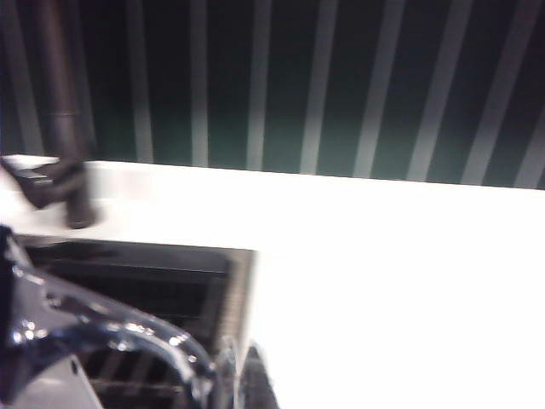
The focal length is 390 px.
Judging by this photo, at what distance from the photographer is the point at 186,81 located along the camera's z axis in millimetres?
500

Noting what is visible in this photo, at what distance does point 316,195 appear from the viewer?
55.3 centimetres

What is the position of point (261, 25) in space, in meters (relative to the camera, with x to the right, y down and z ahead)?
(-0.019, -0.215, 0.469)

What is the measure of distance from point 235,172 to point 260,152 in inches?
1.79

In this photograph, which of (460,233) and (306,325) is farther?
(460,233)

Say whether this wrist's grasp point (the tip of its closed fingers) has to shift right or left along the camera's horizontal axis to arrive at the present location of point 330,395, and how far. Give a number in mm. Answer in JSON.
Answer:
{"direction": "right", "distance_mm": 50}

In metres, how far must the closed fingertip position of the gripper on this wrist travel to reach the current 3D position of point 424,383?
0.276

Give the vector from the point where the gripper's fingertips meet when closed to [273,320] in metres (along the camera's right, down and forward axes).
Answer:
(0.005, 0.074, 0.273)

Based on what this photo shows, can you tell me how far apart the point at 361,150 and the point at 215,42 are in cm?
23.6

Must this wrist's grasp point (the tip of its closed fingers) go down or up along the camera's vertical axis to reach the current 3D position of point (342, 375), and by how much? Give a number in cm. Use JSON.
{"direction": "down", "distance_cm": 10.3}

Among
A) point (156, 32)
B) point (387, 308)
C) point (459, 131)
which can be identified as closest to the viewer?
point (387, 308)

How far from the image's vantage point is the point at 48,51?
40.9cm

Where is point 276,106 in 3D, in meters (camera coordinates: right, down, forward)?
(-0.001, -0.127, 0.511)

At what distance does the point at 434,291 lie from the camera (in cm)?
42.3

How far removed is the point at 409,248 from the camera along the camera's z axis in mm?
501

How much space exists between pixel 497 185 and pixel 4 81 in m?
0.683

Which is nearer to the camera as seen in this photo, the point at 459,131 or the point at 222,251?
the point at 222,251

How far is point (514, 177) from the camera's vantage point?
0.545m

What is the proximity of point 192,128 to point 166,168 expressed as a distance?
2.77 inches

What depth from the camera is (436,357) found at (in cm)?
34.0

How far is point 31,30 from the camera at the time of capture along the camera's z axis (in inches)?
18.81

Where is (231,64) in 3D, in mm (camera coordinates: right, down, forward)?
(-58, -175, 489)

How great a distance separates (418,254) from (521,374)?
183mm

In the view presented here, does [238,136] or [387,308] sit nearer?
[387,308]

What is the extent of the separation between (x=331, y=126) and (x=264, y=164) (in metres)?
0.107

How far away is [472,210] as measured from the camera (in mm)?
552

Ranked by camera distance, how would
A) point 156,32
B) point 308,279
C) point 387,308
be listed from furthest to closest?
point 156,32
point 308,279
point 387,308
